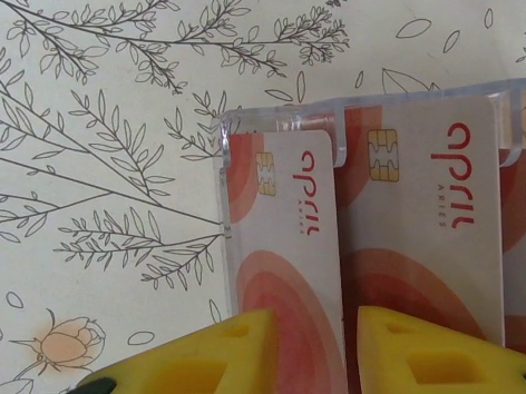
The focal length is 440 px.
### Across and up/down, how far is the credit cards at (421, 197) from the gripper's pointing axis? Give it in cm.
It's 2.1 centimetres to the right and 2.9 centimetres up in the gripper's frame.

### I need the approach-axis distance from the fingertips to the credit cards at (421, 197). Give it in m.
Around 0.006 metres forward.

